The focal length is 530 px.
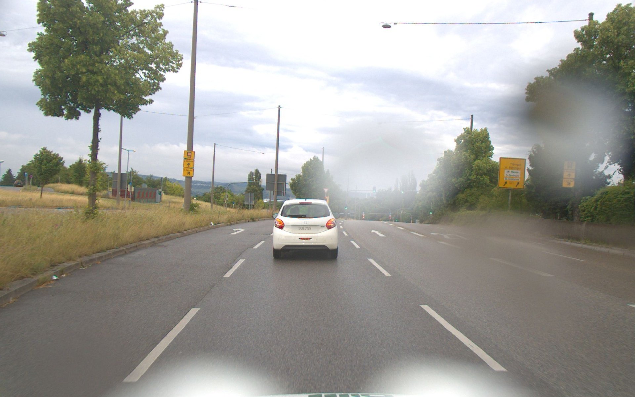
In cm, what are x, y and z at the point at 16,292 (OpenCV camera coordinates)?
(-456, 139, 796)

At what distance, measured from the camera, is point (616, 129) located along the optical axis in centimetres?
2388

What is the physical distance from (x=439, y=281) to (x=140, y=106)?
11.9 meters

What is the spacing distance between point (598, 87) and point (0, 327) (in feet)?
85.9

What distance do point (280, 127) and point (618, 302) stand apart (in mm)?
53580

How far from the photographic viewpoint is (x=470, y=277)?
35.8 ft

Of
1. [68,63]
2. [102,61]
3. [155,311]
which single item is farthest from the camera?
[102,61]

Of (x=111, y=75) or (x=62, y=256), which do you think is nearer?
(x=62, y=256)

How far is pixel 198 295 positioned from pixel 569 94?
22911mm

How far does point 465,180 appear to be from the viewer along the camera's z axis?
52767 millimetres

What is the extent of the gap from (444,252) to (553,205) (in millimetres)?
17437

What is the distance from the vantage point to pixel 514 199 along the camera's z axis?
36843mm

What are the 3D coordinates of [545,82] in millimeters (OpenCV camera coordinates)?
(10644, -5127, 25488)

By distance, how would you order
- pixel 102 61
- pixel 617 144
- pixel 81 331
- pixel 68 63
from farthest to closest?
pixel 617 144 → pixel 102 61 → pixel 68 63 → pixel 81 331

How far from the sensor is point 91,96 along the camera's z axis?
54.9 feet

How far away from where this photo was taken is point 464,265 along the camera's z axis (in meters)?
12.6

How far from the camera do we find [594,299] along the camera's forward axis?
867 cm

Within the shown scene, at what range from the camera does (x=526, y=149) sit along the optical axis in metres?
36.2

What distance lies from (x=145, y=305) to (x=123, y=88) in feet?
36.1

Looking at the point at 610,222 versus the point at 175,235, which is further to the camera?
the point at 610,222

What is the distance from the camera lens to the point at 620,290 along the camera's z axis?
9.75m

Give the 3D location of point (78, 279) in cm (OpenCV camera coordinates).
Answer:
(-454, 149, 995)

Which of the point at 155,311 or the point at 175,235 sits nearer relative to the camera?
the point at 155,311
